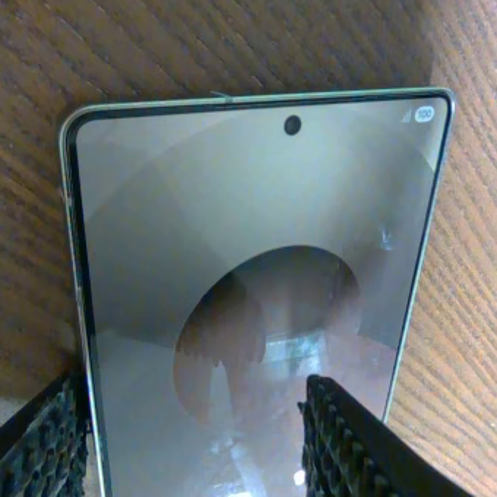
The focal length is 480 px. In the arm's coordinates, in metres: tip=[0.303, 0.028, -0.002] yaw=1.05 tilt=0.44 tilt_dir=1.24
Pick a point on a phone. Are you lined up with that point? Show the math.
Phone: pixel (249, 199)
Going straight down, the gripper lands at: (193, 391)
Offset right in the image: about 0.010 m
Offset up in the image: about 0.041 m
Image right, in the arm's axes = (cos(yaw), sin(yaw)) = (cos(1.05), sin(1.05)) = (0.498, 0.867)
Image up, in the arm's axes = (-sin(yaw), cos(yaw)) = (-0.867, 0.498)
Move = offset right * image right + offset up * image up = 0.010 * (0.498, 0.867) + 0.041 * (-0.867, 0.498) = (-0.031, 0.029) m
New position = tip + move = (0.303, 0.028) + (-0.031, 0.029) = (0.272, 0.057) m
Distance to move = sqrt((-0.031)^2 + 0.029^2) = 0.042 m
Lined up (within 0.02 m)? 0.042 >= 0.02, so no
